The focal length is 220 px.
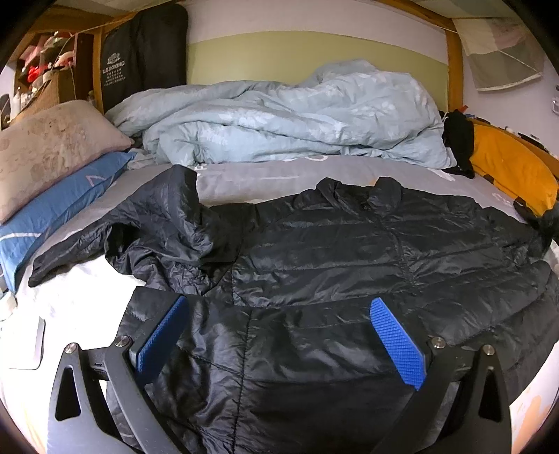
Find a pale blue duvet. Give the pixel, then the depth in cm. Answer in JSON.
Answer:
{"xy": [287, 115], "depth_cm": 56.5}

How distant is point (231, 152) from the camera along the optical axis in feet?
1.880

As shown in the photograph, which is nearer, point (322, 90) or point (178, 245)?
point (178, 245)

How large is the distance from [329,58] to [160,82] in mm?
792

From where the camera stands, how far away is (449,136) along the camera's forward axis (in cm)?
65.6

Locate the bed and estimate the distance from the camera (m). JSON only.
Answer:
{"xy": [266, 176], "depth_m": 0.503}

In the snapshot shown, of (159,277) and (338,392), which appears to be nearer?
(338,392)

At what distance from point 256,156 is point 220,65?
0.603 meters

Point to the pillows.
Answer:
(52,168)

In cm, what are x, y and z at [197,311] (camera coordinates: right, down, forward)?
(-5.5, 5.4, 13.0)

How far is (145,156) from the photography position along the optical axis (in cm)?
66.6

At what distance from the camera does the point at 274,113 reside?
556mm

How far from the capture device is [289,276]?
0.701 ft

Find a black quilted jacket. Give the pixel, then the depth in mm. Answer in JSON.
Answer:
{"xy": [349, 251], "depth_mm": 242}

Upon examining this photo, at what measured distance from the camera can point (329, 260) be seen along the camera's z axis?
230mm

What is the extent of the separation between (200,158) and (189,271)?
501 mm

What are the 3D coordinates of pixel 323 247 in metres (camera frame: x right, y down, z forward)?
(0.053, 0.019, 0.250)

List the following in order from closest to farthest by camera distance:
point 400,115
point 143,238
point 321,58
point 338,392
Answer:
point 338,392
point 143,238
point 400,115
point 321,58

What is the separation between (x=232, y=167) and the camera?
1.851 feet

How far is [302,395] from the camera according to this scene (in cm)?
9.0

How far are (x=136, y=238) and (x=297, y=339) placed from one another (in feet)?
0.935
